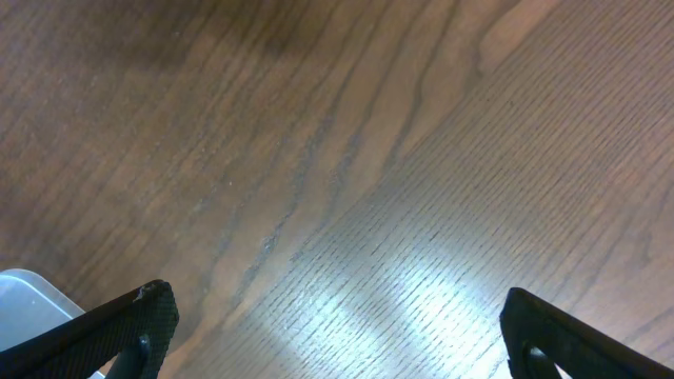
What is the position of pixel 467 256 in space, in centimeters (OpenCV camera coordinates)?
(8.6, 4.4, 22.0)

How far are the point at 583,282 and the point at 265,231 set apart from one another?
0.714ft

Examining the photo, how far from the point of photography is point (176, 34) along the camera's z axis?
7.06 inches

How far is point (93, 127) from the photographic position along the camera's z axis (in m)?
0.186

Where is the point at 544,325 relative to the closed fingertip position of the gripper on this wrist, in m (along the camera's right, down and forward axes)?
(0.046, -0.005, -0.022)

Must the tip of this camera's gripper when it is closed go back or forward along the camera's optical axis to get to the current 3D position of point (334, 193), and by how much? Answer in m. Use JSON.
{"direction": "forward", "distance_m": 0.110}

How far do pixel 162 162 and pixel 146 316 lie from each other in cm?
12.8

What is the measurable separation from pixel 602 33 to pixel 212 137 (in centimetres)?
23.3

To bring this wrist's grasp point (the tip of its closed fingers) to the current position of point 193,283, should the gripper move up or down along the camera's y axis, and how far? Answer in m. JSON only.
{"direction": "down", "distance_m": 0.024}

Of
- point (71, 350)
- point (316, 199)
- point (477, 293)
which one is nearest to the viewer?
point (71, 350)

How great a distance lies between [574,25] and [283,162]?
0.185 m

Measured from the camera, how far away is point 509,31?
19.3cm

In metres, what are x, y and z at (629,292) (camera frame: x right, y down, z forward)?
(0.206, 0.073, 0.236)

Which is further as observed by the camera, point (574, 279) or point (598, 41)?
point (574, 279)

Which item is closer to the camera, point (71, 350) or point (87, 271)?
point (71, 350)

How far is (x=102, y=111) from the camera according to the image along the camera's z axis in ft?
0.604

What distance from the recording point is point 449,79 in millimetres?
195

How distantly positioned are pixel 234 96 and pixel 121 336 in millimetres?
141

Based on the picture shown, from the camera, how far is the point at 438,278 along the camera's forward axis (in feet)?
0.728

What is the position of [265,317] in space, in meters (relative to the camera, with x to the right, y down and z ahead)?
(-0.044, 0.083, 0.218)

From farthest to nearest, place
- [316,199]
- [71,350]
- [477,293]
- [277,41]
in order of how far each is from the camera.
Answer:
[477,293] → [316,199] → [277,41] → [71,350]

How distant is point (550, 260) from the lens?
8.90 inches

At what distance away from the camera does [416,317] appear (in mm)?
227

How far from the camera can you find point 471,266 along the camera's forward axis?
222 mm

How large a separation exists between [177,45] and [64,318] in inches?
6.86

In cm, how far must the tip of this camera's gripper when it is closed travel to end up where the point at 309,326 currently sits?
13.9

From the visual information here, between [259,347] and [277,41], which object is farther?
[259,347]
